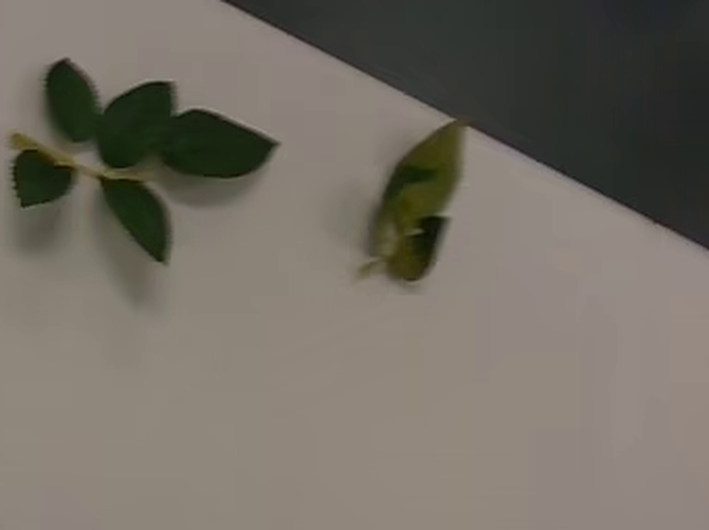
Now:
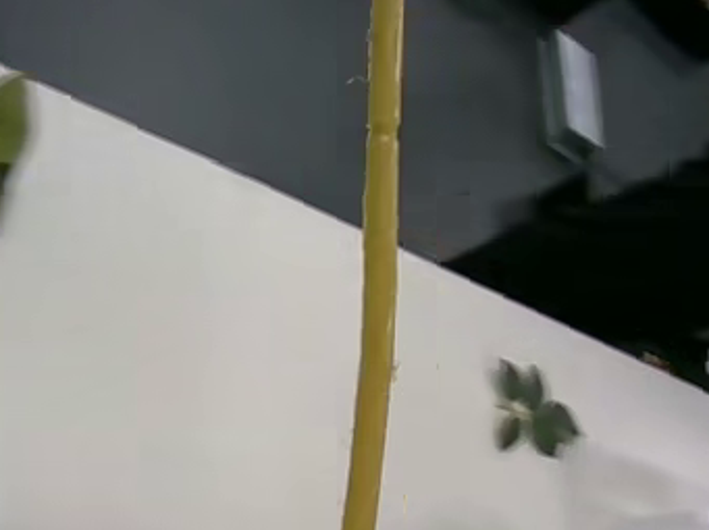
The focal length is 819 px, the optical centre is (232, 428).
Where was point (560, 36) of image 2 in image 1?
out of view
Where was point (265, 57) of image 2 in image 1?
[585, 51]
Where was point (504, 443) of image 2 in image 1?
out of view
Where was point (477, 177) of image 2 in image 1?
out of view
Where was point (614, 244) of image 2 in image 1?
out of view
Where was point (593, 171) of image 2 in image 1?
out of view
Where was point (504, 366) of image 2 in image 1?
out of view
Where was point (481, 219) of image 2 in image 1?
out of view
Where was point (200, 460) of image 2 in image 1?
out of view
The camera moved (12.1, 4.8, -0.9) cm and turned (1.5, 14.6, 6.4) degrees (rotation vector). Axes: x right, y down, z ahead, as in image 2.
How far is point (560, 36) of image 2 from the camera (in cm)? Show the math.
In image 1: out of view, so can't triangulate
Depth ≈ 262.4 cm
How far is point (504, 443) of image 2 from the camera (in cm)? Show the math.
In image 1: out of view, so can't triangulate
Depth ≈ 78.3 cm
